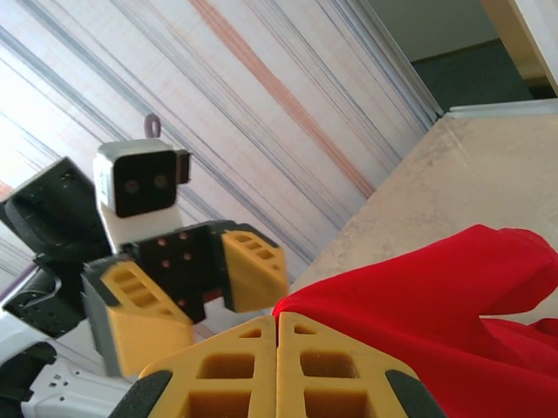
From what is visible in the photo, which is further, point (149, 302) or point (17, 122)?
point (17, 122)

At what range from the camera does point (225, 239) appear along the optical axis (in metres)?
0.234

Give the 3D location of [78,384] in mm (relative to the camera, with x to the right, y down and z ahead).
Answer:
(-263, 236, 452)

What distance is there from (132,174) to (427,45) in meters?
3.349

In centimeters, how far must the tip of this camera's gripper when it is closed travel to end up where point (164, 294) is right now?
9.5

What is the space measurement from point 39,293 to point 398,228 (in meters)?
0.566

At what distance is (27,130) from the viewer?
0.633 metres

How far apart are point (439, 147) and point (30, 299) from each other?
2.429 ft

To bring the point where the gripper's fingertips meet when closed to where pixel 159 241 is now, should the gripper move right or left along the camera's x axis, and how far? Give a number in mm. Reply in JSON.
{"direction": "left", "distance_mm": 76}

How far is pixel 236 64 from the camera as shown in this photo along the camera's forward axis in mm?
715

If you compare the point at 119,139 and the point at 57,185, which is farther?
the point at 119,139

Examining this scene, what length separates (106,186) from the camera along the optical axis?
204 millimetres

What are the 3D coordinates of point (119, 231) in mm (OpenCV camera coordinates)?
(-100, 15, 218)

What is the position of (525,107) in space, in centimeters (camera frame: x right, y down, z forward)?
(45.7, -18.3, 62.6)

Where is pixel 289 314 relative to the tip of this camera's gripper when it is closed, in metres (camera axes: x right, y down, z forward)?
(0.003, -0.006, -0.004)

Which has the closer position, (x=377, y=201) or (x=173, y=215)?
(x=173, y=215)

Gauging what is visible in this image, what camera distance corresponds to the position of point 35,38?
607 mm

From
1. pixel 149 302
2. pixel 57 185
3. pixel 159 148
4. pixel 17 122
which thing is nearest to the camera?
pixel 149 302

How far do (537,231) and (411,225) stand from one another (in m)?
0.205

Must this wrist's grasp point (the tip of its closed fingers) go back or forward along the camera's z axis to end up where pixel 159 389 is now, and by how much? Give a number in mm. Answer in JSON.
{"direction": "back", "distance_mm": 36}

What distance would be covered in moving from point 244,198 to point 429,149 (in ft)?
1.392

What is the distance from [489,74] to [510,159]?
2.092m

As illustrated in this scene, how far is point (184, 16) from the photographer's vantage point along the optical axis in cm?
66.7

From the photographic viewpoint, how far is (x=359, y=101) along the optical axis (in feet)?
2.646

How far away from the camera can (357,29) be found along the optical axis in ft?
2.487

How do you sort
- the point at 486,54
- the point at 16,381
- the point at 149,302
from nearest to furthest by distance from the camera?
the point at 149,302 → the point at 16,381 → the point at 486,54

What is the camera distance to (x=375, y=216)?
2.396 feet
